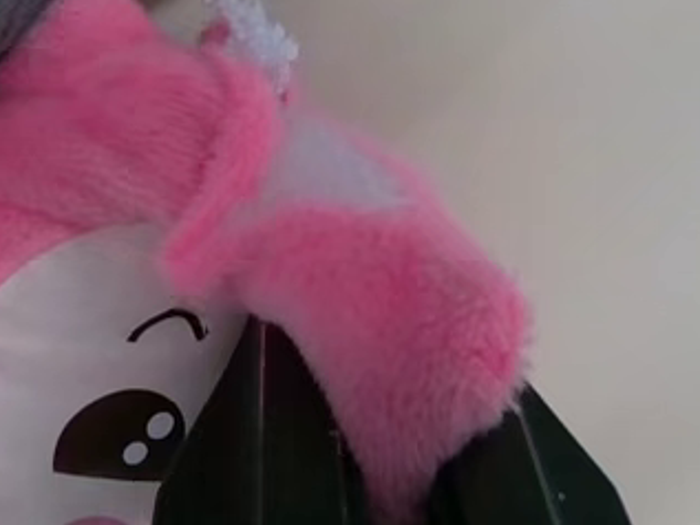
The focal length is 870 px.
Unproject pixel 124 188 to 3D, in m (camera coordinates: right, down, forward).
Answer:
(-0.022, -0.007, 0.083)

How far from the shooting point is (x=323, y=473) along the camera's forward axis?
64 mm

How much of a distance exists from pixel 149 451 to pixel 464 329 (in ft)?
0.147

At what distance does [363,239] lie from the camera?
7.3cm

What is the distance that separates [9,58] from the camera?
0.082 metres

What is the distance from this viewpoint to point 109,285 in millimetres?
88

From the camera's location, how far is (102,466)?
0.096 metres

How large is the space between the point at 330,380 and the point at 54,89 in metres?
0.040

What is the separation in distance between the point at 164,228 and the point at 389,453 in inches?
1.26

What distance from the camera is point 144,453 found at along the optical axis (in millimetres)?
96

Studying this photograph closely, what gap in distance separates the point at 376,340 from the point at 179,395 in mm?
33

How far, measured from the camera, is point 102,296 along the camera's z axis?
0.291 feet

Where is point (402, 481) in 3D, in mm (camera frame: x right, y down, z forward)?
(4, 17, 67)

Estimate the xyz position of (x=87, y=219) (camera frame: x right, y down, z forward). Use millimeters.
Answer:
(-26, -4, 85)

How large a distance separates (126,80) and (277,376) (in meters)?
0.032

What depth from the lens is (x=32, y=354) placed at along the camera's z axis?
0.090 metres

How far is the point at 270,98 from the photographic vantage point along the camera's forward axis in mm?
83
